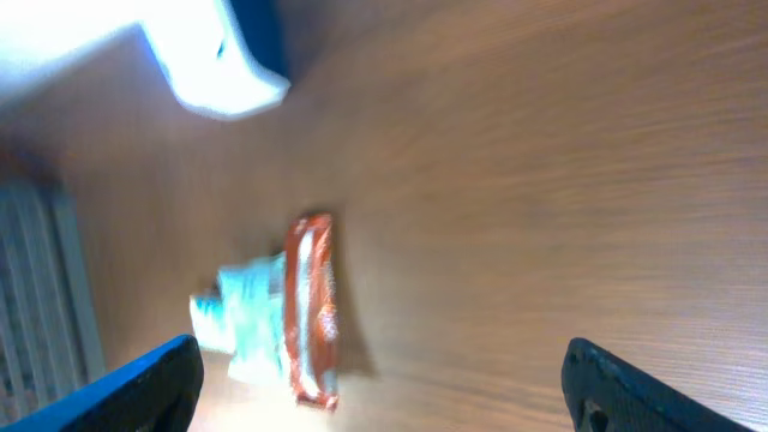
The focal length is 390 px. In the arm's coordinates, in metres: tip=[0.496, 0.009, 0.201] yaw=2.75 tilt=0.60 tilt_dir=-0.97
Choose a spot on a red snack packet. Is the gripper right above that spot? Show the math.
Red snack packet: at (310, 305)
Spot straight below the gripper: (528, 235)
Gap right in the image ≈ -0.188 m
Gap up in the image ≈ -0.082 m
Image right, in the arm's axes = (cos(yaw), sin(yaw)) = (cos(2.75), sin(2.75)) = (-0.924, 0.382)
Image up, in the arm's axes = (-sin(yaw), cos(yaw)) = (-0.382, -0.924)
Move = gap right × image right + gap up × image up = -0.188 × (-0.924, 0.382) + (-0.082) × (-0.382, -0.924) = (0.205, 0.004) m
New position = tip + move = (0.496, 0.009) + (0.205, 0.004) = (0.701, 0.013) m
Distance to move = √(0.205² + 0.004²) = 0.205 m
Lined up (within 0.02 m)? 0.205 ≥ 0.02, so no
